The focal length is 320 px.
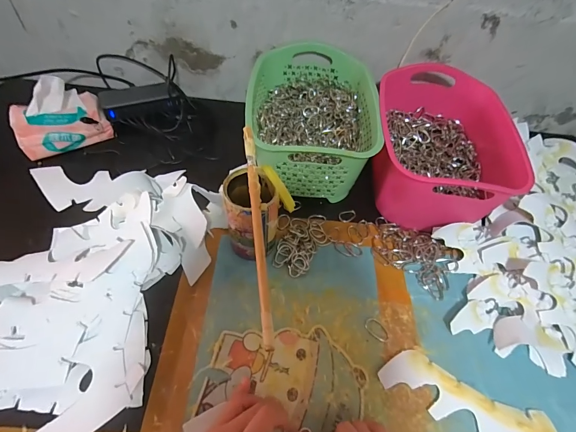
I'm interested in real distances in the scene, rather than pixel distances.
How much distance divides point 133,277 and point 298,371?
8.93 inches

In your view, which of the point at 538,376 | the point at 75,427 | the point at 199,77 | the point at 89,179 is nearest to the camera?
the point at 75,427

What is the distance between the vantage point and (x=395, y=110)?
0.589 m

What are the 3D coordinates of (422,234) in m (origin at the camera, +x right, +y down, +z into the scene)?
(0.203, 0.028, 0.477)

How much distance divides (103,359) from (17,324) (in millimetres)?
100

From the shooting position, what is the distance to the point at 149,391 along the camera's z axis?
0.344m

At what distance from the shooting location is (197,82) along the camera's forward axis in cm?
63.5

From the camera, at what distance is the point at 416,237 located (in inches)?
18.77

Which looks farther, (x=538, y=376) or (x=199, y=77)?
(x=199, y=77)

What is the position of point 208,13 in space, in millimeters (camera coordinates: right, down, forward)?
(-132, -338, 530)

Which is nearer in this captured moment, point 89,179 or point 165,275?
point 165,275

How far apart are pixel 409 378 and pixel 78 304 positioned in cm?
38.6

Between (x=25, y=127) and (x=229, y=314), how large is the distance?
0.444m

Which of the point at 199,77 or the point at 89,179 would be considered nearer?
the point at 89,179

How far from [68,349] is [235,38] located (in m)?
0.525

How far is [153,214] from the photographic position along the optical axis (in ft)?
1.416

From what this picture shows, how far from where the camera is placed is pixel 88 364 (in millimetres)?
347

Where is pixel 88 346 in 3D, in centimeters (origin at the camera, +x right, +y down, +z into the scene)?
(-22.2, 14.6, 35.4)

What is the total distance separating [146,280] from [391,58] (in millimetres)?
540

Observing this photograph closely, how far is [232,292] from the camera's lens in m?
0.411

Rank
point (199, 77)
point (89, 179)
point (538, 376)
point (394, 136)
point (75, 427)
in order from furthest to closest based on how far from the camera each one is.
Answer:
point (199, 77), point (394, 136), point (89, 179), point (538, 376), point (75, 427)

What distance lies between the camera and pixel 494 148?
0.496 metres

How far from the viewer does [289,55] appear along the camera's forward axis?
1.847 ft
